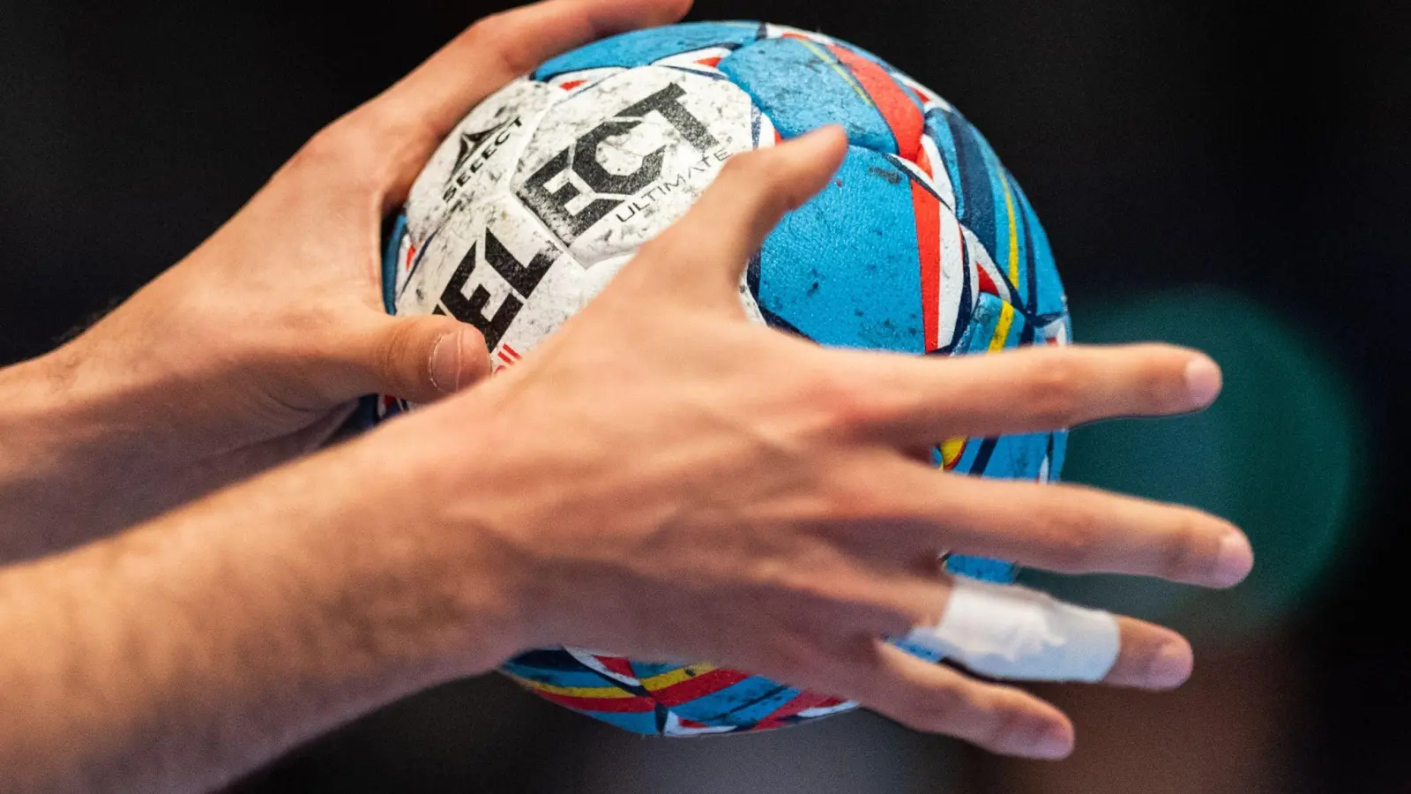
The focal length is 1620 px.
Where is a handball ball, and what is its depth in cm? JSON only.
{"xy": [806, 281], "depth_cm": 41.8}
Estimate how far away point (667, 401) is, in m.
0.32
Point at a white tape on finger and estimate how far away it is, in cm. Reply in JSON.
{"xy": [1022, 633], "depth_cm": 33.5}
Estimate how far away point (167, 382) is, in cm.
49.2
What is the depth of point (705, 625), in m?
0.33
